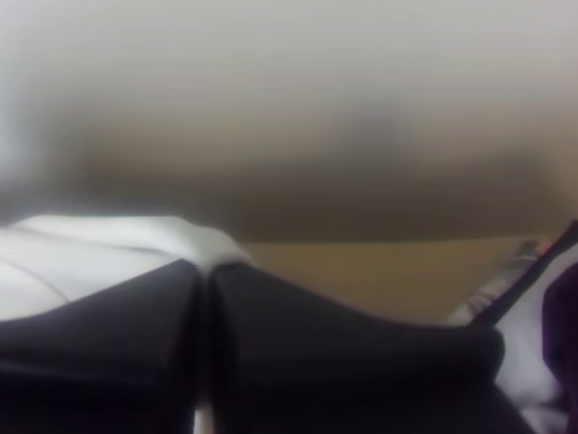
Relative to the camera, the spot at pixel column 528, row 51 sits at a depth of 35.4 centimeters.
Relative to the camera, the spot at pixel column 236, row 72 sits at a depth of 34.2 centimeters.
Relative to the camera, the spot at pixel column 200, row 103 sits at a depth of 36.0 centimeters.
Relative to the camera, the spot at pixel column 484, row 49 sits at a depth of 34.8 centimeters.
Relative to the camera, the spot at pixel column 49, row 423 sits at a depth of 3.5 centimeters.
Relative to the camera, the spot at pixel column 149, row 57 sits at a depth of 32.0 centimeters.
